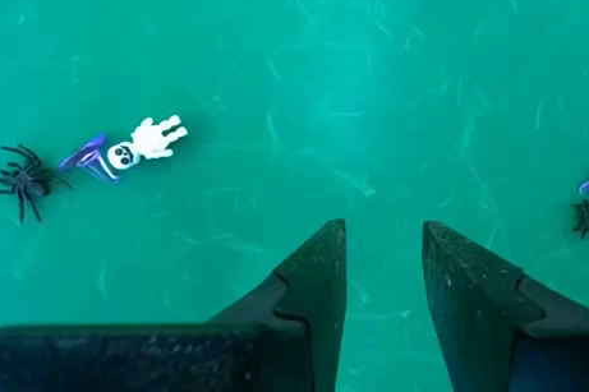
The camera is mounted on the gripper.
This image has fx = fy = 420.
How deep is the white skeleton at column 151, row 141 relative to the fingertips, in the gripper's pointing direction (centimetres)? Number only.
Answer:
8.3
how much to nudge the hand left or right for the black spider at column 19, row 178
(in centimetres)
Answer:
15.6 to the left
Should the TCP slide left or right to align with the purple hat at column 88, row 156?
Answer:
left
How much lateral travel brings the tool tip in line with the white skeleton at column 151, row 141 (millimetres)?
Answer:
100 to the left
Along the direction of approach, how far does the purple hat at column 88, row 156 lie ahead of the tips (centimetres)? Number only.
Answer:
8.0
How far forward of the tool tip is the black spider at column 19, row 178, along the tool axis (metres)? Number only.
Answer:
0.072
